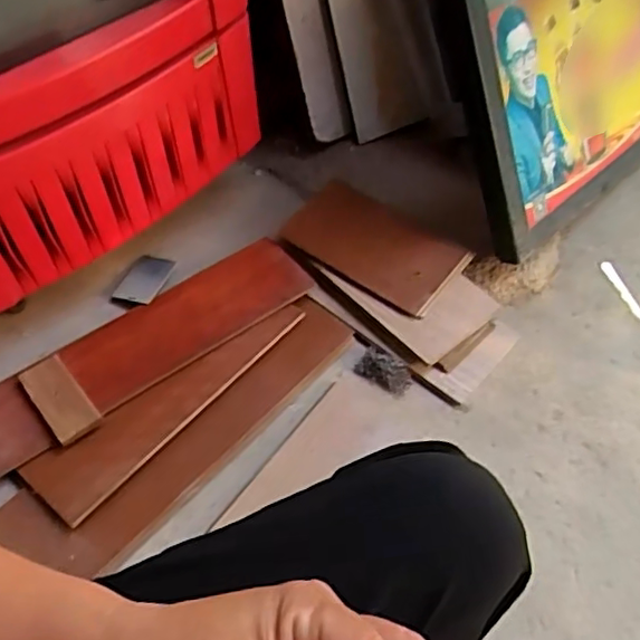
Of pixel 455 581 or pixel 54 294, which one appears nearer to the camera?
pixel 455 581

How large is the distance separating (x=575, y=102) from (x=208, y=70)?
0.598 meters

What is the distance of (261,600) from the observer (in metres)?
0.258

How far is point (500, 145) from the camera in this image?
3.226 ft

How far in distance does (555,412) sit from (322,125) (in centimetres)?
66.1

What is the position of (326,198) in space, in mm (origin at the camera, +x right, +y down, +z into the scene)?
(12, -216, 1190)

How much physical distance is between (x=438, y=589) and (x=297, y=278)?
737mm

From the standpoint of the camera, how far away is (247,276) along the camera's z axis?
1093mm

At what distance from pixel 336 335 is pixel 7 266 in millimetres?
481

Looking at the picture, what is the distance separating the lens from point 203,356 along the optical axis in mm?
1013

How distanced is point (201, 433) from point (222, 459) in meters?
0.048

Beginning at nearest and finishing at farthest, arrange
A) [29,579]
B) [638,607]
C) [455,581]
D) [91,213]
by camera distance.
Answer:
[29,579] < [455,581] < [638,607] < [91,213]

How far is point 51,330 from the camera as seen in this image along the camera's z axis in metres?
1.067

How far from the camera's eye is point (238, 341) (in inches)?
40.53

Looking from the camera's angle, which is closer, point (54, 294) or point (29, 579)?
point (29, 579)

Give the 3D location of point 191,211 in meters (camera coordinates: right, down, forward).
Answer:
(-0.236, -0.199, 1.234)

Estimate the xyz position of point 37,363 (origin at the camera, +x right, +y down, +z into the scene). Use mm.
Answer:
(-419, 65, 999)

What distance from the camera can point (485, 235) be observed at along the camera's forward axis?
1096mm

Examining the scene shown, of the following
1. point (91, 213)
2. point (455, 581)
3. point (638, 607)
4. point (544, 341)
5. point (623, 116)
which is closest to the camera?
point (455, 581)

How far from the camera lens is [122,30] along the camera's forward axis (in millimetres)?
869

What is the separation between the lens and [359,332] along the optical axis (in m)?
1.050

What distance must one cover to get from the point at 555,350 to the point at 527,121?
0.355 meters

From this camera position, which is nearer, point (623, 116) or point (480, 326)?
point (480, 326)
